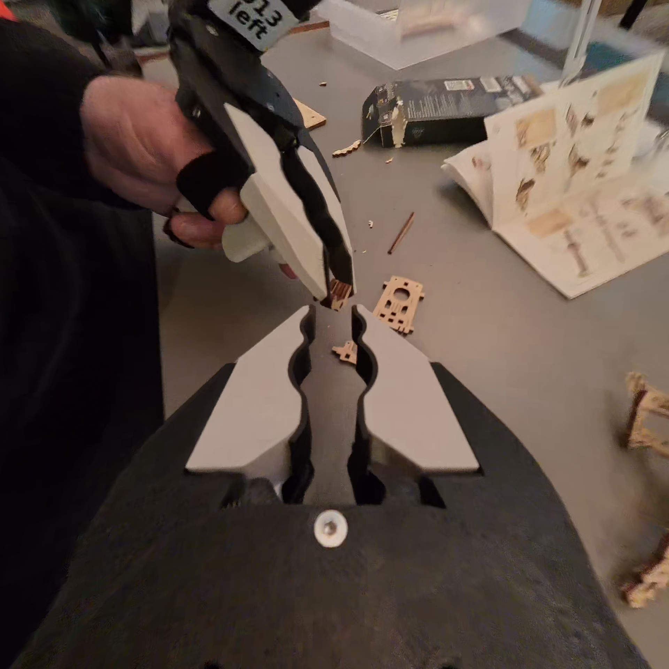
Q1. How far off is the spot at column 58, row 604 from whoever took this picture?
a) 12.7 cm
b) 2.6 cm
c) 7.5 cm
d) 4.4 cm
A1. d

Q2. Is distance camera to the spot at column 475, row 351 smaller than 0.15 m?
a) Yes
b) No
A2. b

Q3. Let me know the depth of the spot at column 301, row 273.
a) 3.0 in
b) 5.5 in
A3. b

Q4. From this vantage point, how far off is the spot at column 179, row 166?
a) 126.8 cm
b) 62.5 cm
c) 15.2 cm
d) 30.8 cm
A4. c

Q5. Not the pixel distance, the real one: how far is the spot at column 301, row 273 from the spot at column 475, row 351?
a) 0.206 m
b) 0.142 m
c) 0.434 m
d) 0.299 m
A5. b

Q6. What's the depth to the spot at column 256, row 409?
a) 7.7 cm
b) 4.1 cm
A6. a

